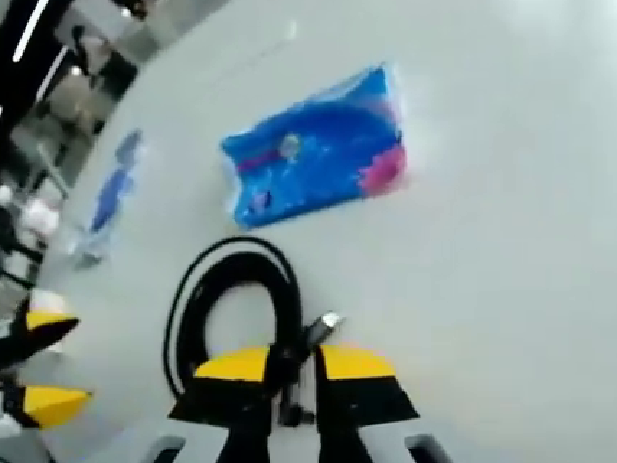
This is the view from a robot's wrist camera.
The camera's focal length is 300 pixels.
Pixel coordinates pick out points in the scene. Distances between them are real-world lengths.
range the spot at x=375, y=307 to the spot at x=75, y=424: 14.1 inches
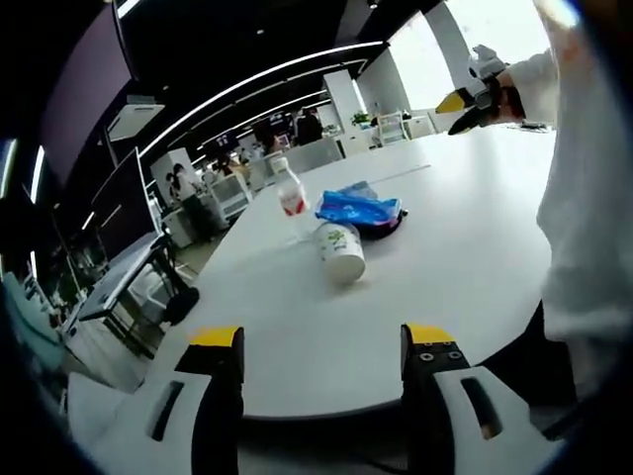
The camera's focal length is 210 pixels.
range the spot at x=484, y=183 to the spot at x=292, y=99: 231.7 inches
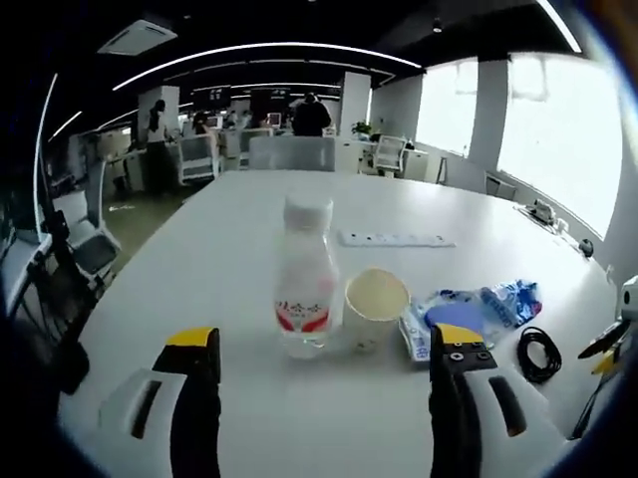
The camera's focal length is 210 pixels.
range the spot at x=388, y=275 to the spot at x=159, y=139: 139.6 inches
